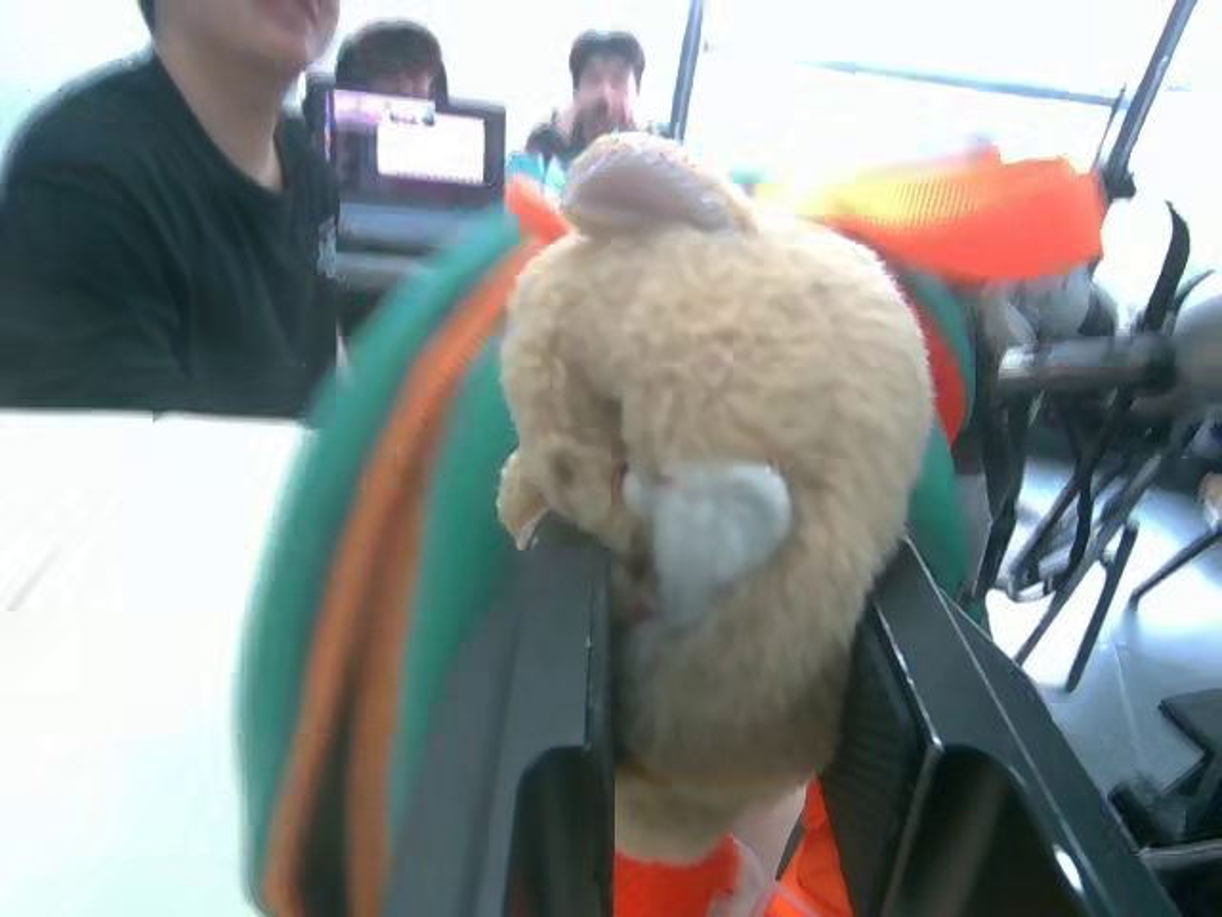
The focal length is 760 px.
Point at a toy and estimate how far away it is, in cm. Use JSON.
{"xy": [726, 423], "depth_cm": 7.0}
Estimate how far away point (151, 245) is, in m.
0.684
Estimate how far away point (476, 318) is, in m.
0.113
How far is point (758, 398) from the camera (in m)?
0.070
